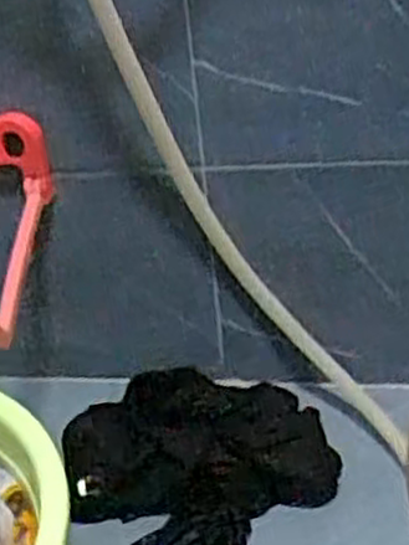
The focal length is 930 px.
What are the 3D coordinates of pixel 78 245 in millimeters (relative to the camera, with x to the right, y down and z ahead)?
(-142, -31, 1049)

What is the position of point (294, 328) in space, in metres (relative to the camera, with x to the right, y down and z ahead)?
(0.100, 0.064, 1.059)

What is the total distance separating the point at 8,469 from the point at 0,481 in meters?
0.02

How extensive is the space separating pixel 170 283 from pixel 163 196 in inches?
4.37

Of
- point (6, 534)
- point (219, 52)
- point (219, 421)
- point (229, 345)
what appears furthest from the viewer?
point (229, 345)

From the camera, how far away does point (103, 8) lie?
0.86 meters

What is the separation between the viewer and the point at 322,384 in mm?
1096

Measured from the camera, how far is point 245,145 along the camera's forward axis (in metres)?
0.94

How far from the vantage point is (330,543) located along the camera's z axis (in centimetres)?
90.5

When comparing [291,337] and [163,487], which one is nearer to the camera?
[163,487]

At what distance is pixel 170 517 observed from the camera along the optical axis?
936 millimetres

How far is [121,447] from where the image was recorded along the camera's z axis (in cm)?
99.1

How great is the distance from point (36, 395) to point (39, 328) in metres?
0.09

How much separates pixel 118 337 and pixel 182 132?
295 mm

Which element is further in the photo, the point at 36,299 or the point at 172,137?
the point at 36,299

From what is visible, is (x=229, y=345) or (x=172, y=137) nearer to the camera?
(x=172, y=137)

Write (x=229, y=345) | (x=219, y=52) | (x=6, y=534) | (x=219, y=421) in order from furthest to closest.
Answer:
1. (x=229, y=345)
2. (x=219, y=421)
3. (x=219, y=52)
4. (x=6, y=534)

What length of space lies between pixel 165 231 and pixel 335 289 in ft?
0.64

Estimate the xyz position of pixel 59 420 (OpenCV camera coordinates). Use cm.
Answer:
(-18.4, 18.7, 115.9)

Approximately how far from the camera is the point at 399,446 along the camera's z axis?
1.06m

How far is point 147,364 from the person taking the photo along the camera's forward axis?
44.05 inches

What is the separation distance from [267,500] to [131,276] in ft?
0.98

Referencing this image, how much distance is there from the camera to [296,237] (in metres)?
1.00
